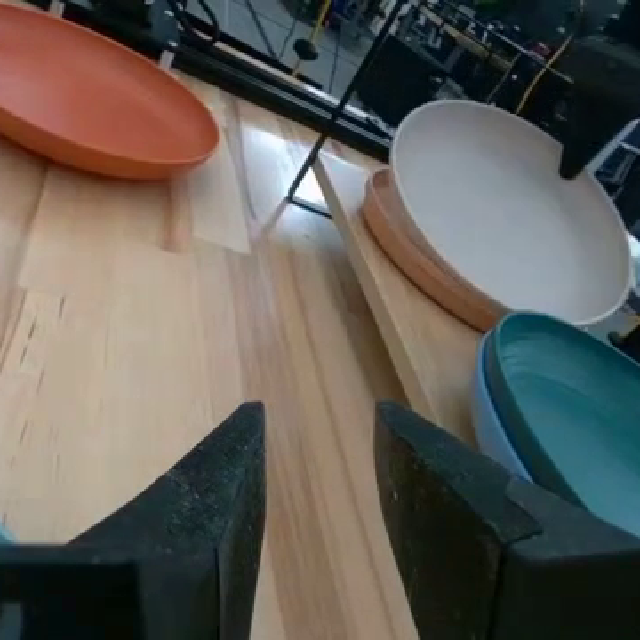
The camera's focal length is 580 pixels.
Distance of the round orange plate located at x=48, y=80 from the gripper fingertips (cm)? Return JSON.
Answer:
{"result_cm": 39.1}
Report fingertip-to-round dark teal matte plate located at x=617, y=445 range. Answer in cm. Return JSON.
Answer:
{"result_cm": 28.3}
